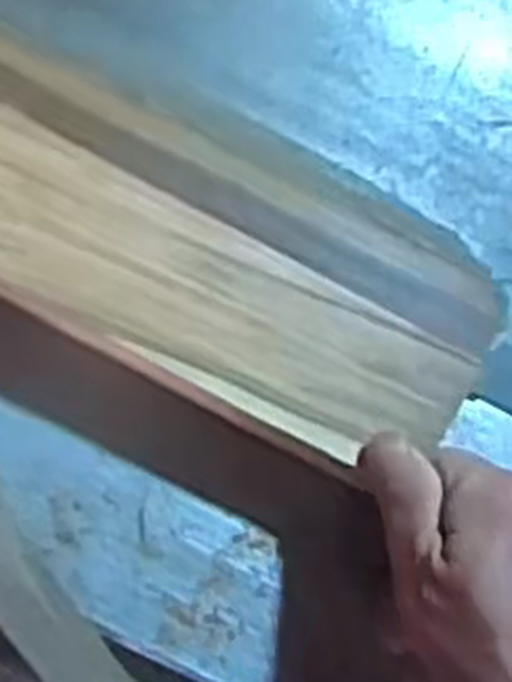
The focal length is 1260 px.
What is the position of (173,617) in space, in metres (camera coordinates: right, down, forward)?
(-0.030, 0.101, 0.451)

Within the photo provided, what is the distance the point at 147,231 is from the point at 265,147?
67 mm

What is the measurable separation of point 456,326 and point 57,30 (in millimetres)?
186

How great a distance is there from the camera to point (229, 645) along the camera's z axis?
453 mm

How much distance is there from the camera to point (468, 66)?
0.501m

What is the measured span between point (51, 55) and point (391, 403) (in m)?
0.179

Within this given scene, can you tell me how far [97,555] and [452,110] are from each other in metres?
0.216

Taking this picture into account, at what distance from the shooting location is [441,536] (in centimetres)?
40.6

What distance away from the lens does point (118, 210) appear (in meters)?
0.440

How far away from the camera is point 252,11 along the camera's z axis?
1.610 ft

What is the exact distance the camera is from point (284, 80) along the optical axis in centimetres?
48.8

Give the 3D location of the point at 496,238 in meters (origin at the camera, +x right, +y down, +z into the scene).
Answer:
(0.091, -0.039, 0.494)

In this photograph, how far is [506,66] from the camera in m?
0.503

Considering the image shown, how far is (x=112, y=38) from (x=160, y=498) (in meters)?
0.172

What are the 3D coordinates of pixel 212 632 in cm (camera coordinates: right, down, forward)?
(-1.6, 10.6, 45.3)

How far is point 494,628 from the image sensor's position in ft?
1.278

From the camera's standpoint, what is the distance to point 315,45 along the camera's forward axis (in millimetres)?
492
